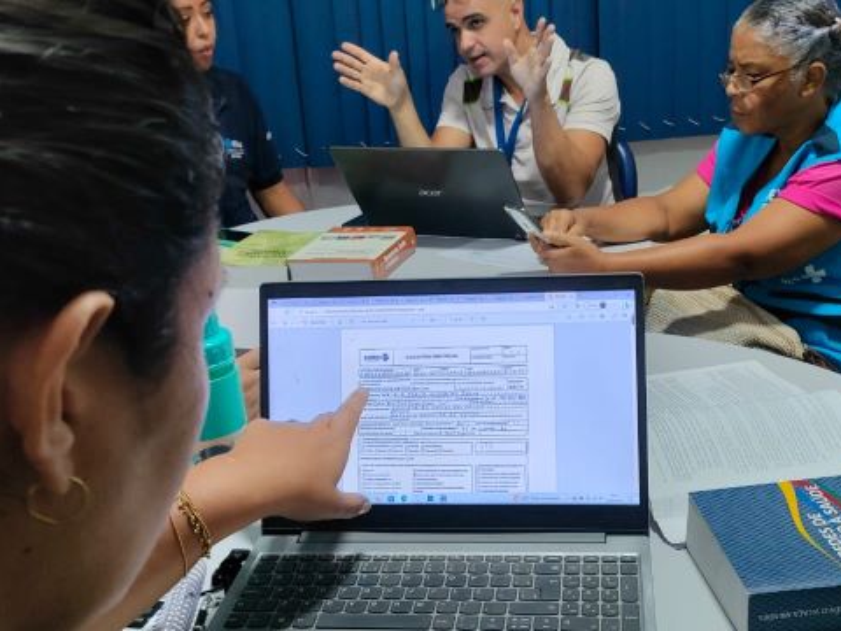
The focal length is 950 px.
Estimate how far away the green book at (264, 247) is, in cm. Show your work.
Edges: (225, 242), (312, 240)
True size ≈ 15.6 cm
Apparent size = √((312 - 225)² + (242 - 240)²) = 87 px
Depth = focal length × true size / apparent size = 950 × 15.6 / 87 = 170.3 cm
